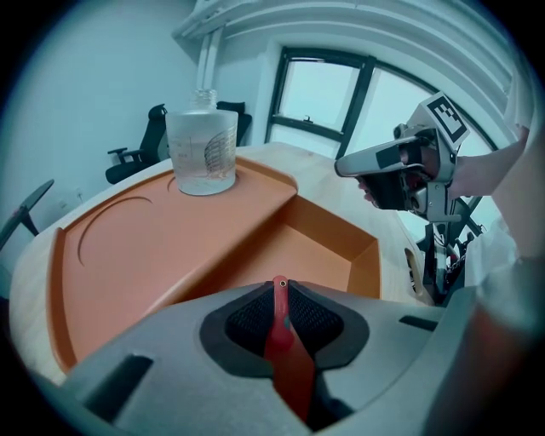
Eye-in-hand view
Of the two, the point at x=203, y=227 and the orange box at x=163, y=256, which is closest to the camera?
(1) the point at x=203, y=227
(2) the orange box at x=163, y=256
2
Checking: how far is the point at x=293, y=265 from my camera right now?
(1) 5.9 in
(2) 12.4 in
1
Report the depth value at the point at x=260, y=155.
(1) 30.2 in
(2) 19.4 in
2
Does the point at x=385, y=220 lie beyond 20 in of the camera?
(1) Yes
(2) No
2
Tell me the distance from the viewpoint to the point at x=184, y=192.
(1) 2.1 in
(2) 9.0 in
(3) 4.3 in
3
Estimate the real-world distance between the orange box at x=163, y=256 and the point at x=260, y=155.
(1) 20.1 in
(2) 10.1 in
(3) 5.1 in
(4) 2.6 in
1
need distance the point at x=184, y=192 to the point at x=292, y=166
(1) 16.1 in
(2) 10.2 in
1
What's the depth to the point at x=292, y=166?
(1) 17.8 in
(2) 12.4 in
1
